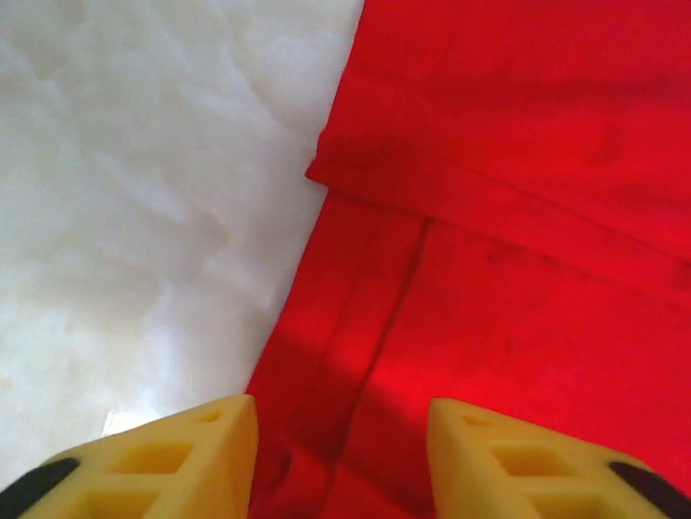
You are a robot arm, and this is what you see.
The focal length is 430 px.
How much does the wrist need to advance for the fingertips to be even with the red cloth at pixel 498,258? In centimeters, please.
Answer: 4.8 centimeters.
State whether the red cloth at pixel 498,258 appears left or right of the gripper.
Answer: Confirmed: right.
